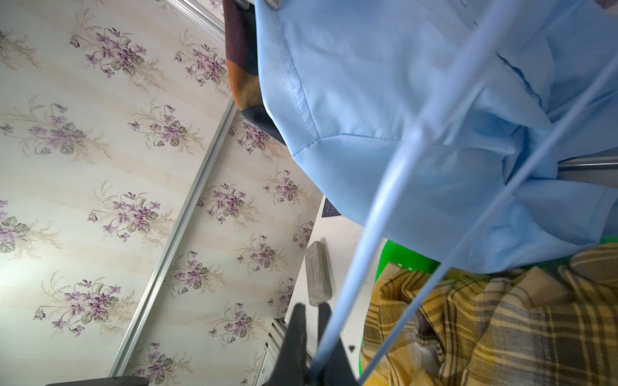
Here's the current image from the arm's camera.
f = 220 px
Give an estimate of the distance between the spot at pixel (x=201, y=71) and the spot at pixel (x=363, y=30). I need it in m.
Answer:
0.646m
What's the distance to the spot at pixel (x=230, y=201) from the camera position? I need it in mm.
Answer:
692mm
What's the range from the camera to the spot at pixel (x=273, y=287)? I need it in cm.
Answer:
75.8cm
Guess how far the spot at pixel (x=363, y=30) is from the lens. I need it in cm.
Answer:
16.8cm
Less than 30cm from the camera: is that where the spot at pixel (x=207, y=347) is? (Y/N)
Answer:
N
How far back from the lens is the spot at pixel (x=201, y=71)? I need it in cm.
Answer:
64.9cm
